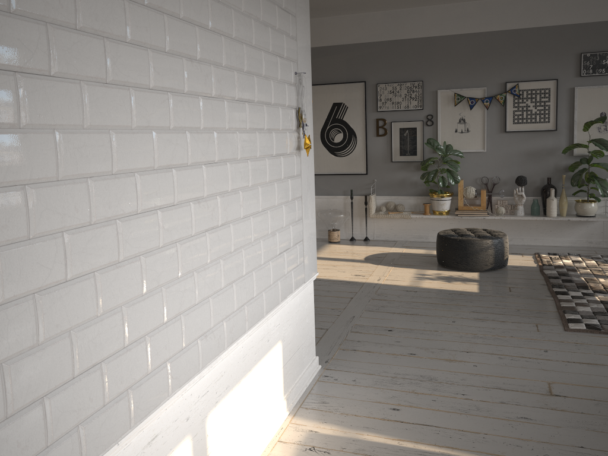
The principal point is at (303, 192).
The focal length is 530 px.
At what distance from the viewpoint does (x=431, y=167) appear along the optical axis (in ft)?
22.3

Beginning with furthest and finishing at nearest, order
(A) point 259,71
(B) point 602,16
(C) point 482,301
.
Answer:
(B) point 602,16 → (C) point 482,301 → (A) point 259,71

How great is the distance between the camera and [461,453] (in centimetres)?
231

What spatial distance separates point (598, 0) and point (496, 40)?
115cm

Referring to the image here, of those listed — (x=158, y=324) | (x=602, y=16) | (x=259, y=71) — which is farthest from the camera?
(x=602, y=16)

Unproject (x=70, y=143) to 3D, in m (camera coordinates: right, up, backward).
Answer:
(-0.56, 0.12, -1.25)

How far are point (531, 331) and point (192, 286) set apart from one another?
9.29 ft

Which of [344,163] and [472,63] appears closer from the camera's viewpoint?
[472,63]

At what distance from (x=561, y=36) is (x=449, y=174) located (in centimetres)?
205

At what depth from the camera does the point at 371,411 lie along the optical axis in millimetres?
2677

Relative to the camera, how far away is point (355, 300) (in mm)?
4510

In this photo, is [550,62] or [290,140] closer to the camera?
[290,140]

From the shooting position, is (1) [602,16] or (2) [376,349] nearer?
(2) [376,349]

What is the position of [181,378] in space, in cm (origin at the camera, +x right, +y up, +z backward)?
(-40, -61, -171)

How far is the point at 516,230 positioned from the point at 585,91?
5.95 feet

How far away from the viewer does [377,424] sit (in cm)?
256

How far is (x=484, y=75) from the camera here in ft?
21.2

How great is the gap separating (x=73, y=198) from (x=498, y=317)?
3.51m

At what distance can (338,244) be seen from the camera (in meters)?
6.86

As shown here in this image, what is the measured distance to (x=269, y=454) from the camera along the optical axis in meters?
2.34

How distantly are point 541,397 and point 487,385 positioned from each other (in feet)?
0.91

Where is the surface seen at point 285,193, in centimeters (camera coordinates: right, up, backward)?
(-9, -1, -261)

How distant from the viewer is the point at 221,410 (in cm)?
203
